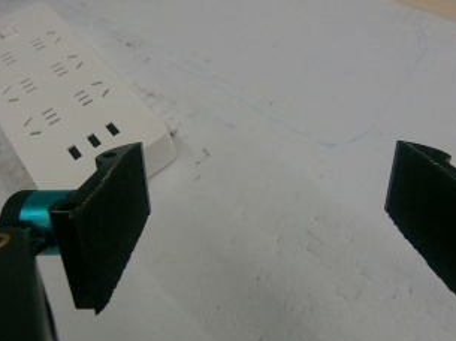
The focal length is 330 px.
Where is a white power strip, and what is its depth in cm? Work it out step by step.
Pixel: (69, 112)
Opposite edges: (6, 135), (111, 71)
Apparent span = sqrt((111 - 6)**2 + (135 - 71)**2) = 123 px
Physical span ~ 8.4 cm
Depth = focal length * physical span / apparent span = 330 * 8.4 / 123 = 22.5 cm
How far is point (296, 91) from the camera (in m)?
0.27
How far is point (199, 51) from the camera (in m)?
0.30
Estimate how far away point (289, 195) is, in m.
0.22
